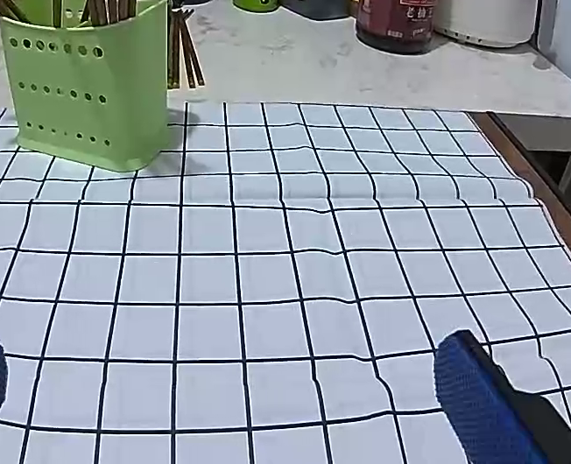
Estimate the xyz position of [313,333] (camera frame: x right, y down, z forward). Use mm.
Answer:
(18, 63, 332)

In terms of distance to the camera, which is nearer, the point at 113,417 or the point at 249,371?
the point at 113,417

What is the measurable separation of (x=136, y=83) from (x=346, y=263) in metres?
0.217

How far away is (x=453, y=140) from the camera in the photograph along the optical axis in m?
0.546

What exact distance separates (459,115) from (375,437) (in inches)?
16.85

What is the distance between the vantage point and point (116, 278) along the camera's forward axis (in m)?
0.350

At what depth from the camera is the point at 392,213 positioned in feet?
1.422

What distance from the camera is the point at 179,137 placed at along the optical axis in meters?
0.497

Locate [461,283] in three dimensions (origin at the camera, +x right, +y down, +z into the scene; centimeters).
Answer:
(12.8, 3.8, 37.8)

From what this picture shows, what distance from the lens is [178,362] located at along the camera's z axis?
0.304 meters

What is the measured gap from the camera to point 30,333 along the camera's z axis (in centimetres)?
30.4

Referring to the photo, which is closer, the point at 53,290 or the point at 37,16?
the point at 53,290

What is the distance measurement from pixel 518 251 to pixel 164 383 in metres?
0.293

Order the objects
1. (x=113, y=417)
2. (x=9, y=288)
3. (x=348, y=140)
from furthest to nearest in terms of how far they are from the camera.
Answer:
(x=348, y=140) → (x=9, y=288) → (x=113, y=417)

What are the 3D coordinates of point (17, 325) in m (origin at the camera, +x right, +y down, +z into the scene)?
(-0.166, 0.062, 0.307)

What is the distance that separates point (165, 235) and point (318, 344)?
141 mm

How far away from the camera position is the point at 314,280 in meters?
0.368

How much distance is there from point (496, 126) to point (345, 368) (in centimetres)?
39.6

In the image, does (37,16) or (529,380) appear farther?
(37,16)

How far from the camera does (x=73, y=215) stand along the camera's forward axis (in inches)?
15.44

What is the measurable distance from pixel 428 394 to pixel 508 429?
23.1cm

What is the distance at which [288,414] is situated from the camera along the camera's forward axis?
28.5 centimetres

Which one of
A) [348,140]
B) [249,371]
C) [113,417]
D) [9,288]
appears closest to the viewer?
[113,417]
